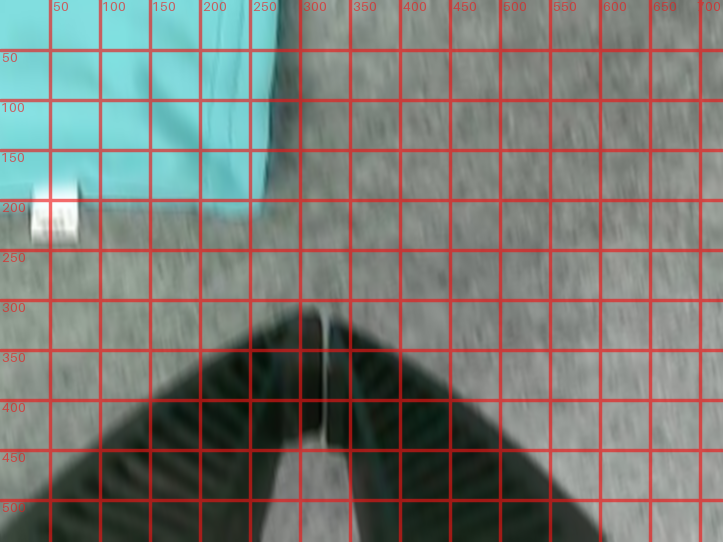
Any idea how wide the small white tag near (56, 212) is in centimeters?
1.4 cm

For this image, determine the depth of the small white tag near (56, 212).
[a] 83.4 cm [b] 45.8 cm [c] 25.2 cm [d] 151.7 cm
c

